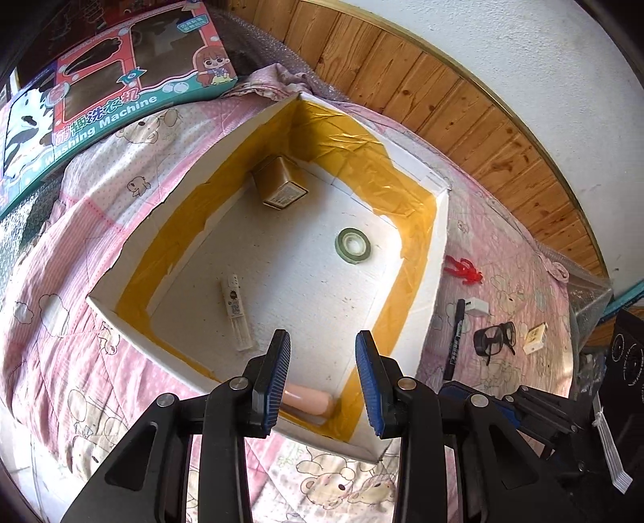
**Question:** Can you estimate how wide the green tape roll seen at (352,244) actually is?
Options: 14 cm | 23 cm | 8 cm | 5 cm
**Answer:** 5 cm

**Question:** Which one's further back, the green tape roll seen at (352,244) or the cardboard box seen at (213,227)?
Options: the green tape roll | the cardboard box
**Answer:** the green tape roll

